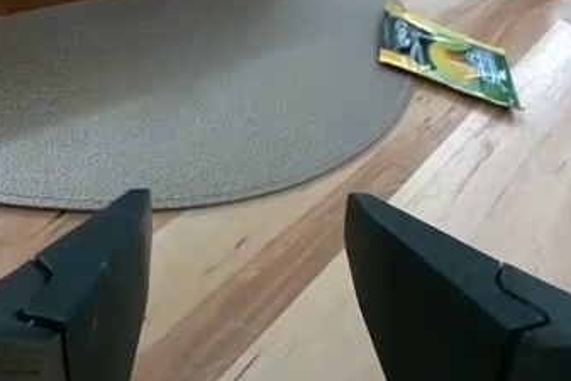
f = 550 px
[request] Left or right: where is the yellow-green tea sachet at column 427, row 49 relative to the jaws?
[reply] right
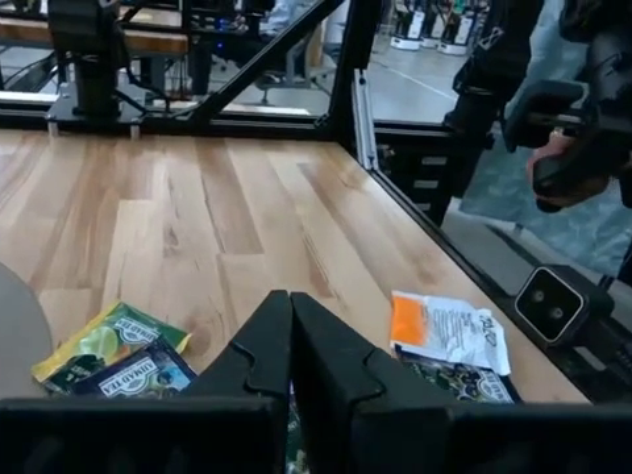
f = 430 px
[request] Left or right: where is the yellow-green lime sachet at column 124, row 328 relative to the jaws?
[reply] left
